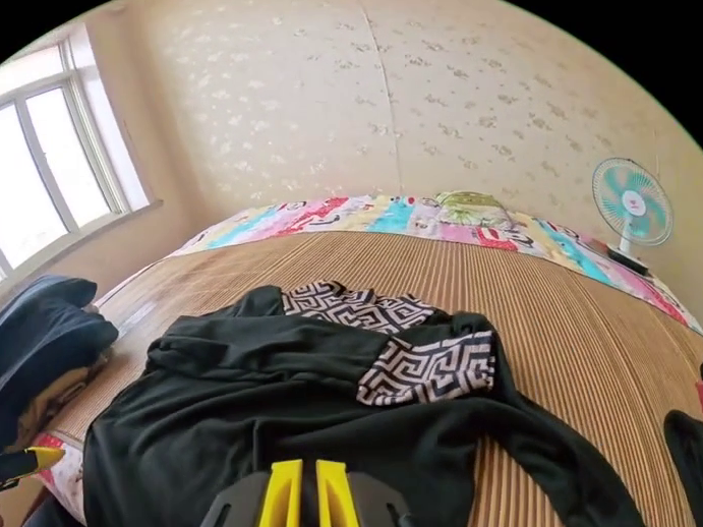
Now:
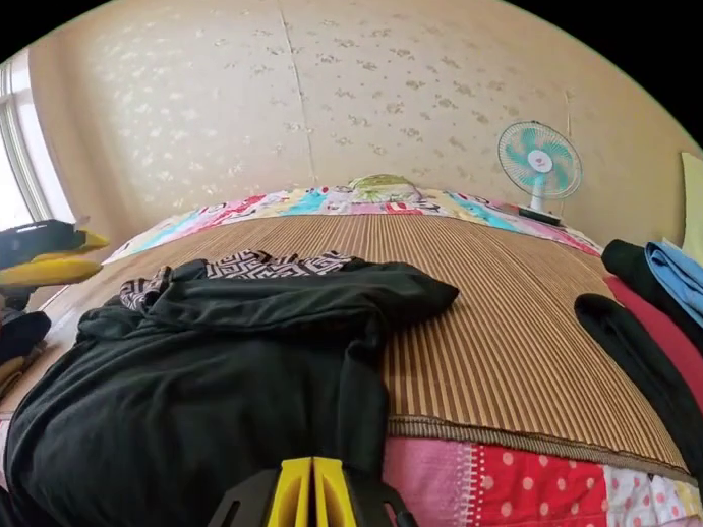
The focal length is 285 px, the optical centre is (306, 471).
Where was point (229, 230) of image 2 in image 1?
[311, 242]
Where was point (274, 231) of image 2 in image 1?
[358, 253]
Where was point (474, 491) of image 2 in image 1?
out of view
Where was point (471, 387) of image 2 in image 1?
out of view
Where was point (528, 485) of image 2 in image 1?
out of view
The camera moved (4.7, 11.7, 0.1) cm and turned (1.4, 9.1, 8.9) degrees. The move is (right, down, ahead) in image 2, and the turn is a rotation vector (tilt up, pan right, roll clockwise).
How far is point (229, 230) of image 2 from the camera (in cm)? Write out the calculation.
Same point in image 1: (311, 242)
Lens distortion: too large to triangulate
Depth by eye ~ 73.8 cm
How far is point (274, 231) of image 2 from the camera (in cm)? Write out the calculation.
Same point in image 1: (358, 253)
Lens distortion: too large to triangulate
Depth by eye ~ 63.8 cm
